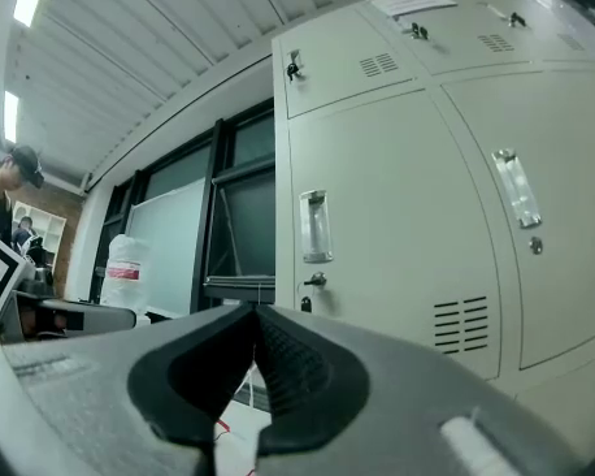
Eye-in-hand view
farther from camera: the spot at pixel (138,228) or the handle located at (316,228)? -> Of the spot at pixel (138,228) and the handle located at (316,228), the camera is farther from the spot at pixel (138,228).
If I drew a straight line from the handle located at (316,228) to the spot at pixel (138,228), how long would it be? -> The handle located at (316,228) and the spot at pixel (138,228) are 255 cm apart.
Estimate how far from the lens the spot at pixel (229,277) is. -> The spot at pixel (229,277) has a depth from the camera of 119 cm.
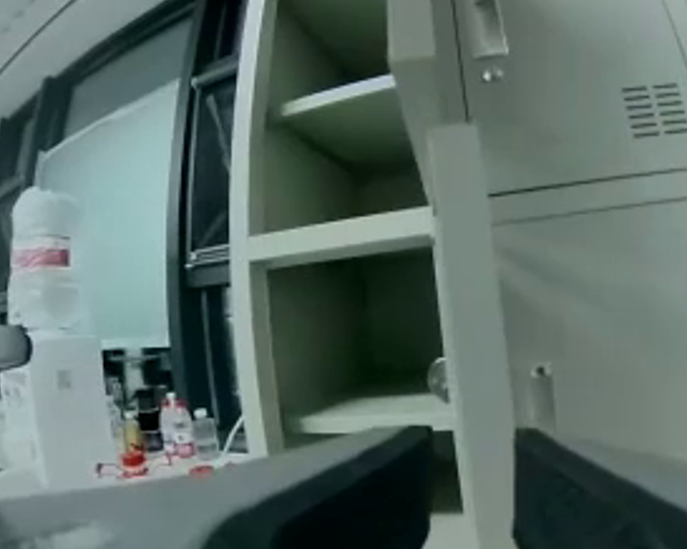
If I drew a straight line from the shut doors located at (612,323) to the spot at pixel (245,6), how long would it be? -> The shut doors located at (612,323) and the spot at pixel (245,6) are 231 cm apart.
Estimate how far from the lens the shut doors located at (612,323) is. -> The shut doors located at (612,323) has a depth from the camera of 30 cm.
